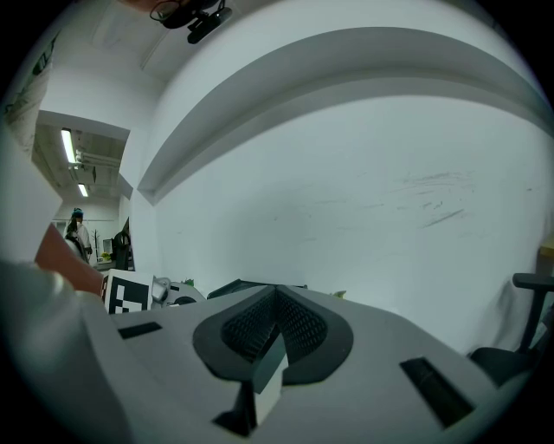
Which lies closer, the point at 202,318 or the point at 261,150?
the point at 202,318

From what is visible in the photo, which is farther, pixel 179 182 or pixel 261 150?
pixel 179 182

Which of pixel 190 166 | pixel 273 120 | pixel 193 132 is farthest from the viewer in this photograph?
pixel 190 166

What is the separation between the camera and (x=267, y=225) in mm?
387

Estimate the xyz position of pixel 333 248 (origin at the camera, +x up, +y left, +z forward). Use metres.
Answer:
(-0.068, -0.145, 0.305)

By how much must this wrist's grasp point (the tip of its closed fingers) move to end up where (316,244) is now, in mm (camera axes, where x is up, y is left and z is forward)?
(-6, -112, 218)

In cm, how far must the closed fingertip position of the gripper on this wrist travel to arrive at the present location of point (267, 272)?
29.9

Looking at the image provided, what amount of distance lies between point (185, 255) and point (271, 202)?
1.911ft

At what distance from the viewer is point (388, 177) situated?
0.805ft

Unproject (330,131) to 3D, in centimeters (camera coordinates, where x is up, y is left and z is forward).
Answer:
(24.7, -15.1, 30.2)

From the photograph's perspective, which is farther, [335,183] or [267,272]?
[267,272]

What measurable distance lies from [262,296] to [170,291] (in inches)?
7.38

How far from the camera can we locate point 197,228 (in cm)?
55.3

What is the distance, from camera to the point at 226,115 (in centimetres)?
43.7

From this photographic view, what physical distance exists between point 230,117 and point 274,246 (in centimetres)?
55.3

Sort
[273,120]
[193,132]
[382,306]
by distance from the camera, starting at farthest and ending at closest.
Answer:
[193,132] → [273,120] → [382,306]

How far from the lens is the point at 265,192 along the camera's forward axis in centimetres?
39.1

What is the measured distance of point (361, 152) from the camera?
0.271m

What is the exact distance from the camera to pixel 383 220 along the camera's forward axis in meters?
0.253

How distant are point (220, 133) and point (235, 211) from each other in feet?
1.238

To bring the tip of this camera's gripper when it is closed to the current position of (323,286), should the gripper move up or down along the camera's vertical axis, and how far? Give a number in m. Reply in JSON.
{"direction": "down", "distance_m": 0.120}

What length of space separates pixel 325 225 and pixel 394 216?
0.171 metres

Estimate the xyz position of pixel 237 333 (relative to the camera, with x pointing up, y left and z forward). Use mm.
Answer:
(-60, 20, 56)

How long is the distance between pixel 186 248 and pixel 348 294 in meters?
0.736

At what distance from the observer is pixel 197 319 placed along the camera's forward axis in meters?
0.049

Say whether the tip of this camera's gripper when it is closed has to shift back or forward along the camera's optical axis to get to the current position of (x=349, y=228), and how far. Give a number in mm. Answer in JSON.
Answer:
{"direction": "forward", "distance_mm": 183}

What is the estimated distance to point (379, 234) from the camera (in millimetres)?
258
